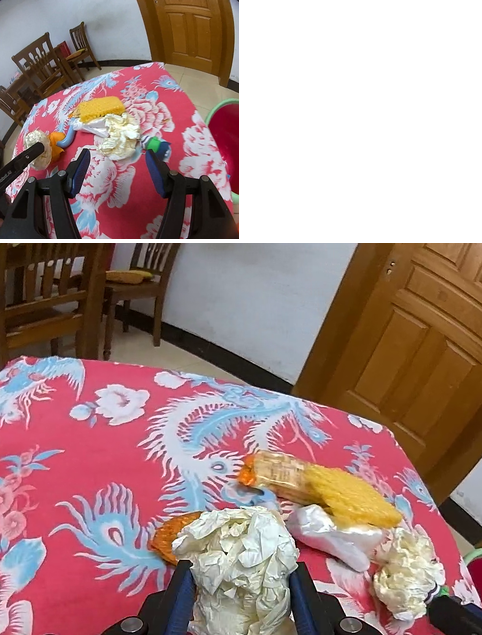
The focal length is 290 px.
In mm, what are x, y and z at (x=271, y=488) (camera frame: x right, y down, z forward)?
(24, 39, 231)

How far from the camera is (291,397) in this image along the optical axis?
0.402 meters

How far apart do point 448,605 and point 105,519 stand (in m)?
0.221

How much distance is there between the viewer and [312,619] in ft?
0.239

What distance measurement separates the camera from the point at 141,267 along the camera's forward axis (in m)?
1.589

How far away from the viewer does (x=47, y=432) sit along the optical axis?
8.78 inches

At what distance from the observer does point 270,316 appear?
4.762 feet

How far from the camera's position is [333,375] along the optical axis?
1.580 metres

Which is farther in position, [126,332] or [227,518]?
[126,332]

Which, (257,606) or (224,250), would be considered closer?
(257,606)

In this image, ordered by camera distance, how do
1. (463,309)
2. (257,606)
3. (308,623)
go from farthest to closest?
(463,309), (257,606), (308,623)

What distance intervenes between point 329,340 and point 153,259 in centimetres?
116.7

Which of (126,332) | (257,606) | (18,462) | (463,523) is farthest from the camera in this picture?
(126,332)

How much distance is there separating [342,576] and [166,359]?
1662mm

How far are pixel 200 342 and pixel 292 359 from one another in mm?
601

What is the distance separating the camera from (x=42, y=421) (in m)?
0.232

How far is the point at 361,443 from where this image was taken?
0.367m

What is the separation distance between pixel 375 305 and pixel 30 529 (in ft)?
5.285

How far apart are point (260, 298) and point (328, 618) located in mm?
1582

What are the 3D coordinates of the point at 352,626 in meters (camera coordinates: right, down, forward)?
(0.032, 0.052, 0.067)

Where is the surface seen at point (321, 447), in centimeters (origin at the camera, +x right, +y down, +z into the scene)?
(9.0, 0.9, 32.3)

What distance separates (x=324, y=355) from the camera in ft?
4.462

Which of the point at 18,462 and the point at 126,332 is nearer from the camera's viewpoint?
the point at 18,462
